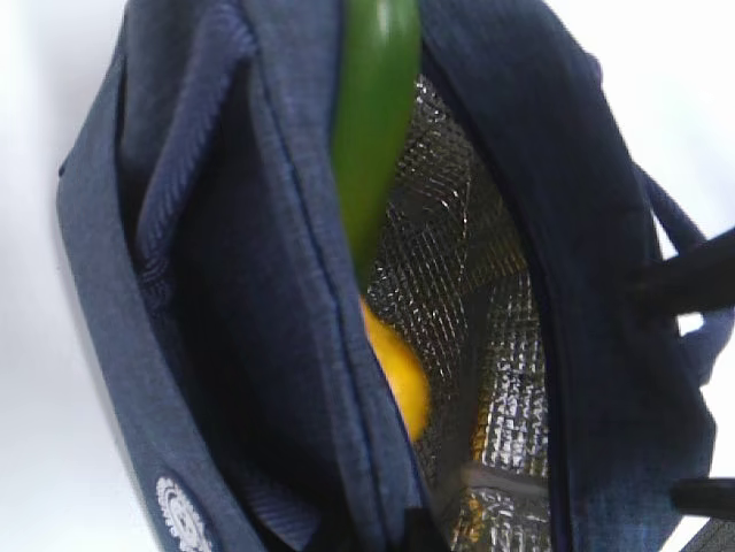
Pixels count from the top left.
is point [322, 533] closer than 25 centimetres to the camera yes
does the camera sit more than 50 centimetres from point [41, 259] no
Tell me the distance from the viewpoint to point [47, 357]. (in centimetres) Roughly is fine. The distance from the camera to point [47, 357] is 27 centimetres.
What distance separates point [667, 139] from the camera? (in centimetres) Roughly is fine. Relative to the camera, point [667, 139] sits at a depth of 47 centimetres.
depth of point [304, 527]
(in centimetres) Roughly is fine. The camera is separated from point [304, 527] by 13 centimetres.
